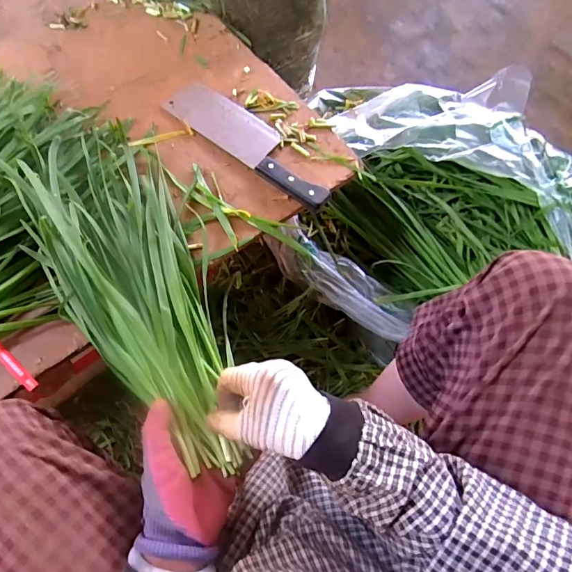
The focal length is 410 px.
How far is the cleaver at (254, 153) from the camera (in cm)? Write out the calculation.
Edge pixels: (177, 92), (329, 195)
Real size: about 24.8 cm
Size in the image = sqrt((329 - 177)^2 + (195 - 92)^2) = 184 px
Distance = focal length * real size / size in the image = 410 * 24.8 / 184 = 55.3 cm
